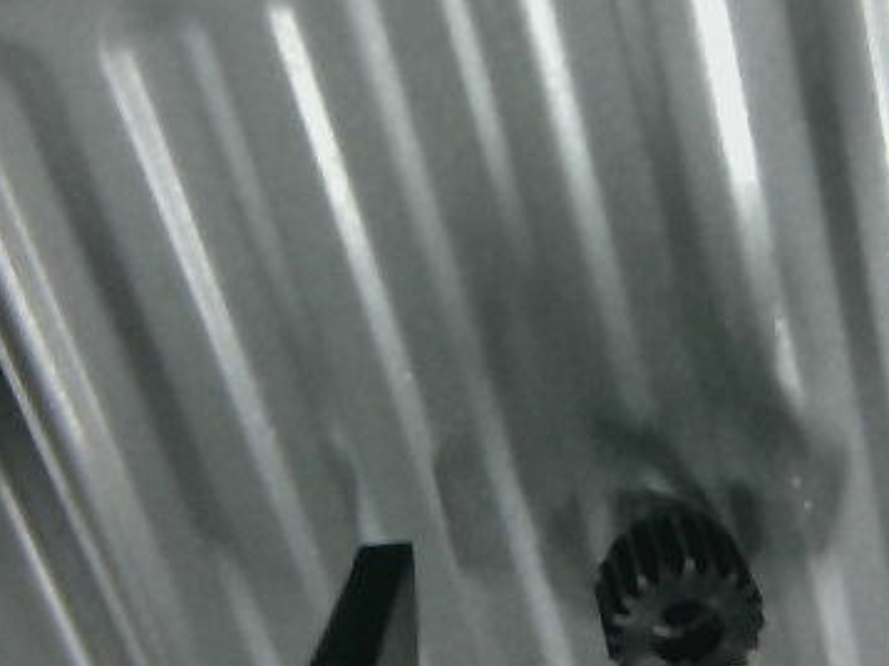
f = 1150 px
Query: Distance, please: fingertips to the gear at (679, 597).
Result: 0.8 centimetres.
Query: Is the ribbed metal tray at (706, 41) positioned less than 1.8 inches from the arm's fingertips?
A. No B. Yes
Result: A. No
